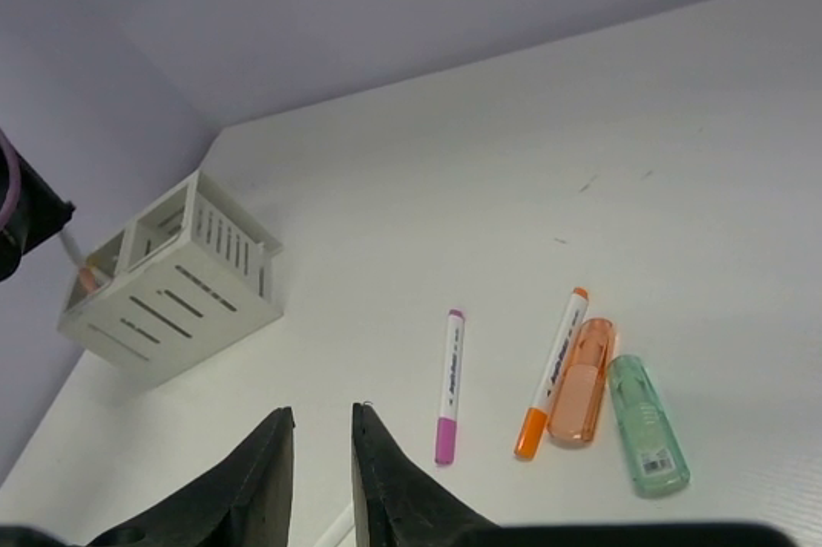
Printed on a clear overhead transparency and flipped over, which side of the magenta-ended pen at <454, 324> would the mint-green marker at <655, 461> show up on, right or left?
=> Left
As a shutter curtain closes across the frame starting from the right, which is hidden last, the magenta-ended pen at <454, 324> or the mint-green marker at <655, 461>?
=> The magenta-ended pen
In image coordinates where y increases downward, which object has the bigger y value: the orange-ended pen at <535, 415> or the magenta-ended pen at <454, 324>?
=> The orange-ended pen
